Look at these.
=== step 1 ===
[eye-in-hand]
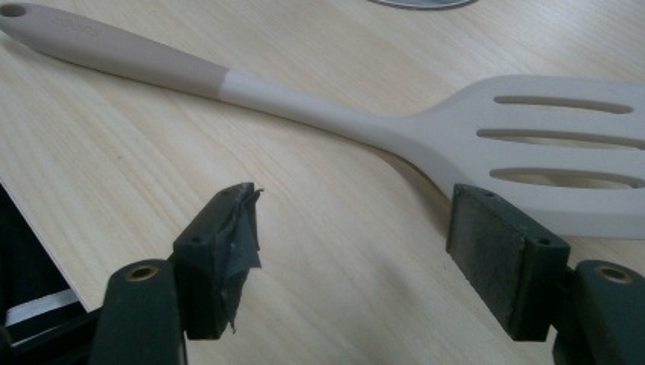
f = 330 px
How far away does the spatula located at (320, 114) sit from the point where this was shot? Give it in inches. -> 6.2 inches
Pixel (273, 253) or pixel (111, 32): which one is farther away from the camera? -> pixel (111, 32)
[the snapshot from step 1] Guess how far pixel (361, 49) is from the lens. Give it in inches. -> 7.5 inches
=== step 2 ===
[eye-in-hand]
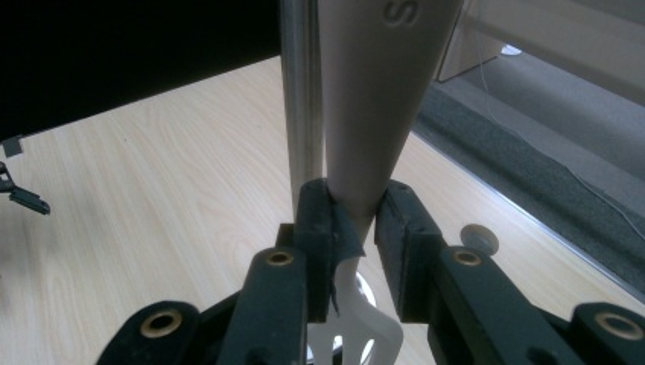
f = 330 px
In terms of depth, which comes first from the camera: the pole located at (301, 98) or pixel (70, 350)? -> the pole located at (301, 98)
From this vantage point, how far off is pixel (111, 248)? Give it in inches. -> 15.8 inches
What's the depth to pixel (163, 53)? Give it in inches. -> 25.6 inches
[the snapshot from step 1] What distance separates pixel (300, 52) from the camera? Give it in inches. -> 7.2 inches
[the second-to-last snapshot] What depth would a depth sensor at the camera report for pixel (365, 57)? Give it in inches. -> 7.4 inches
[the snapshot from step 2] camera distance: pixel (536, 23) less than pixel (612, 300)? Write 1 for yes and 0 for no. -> 0
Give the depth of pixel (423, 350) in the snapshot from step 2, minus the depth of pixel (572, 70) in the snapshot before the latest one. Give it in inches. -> 5.2 inches
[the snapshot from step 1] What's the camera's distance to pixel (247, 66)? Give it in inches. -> 6.8 inches
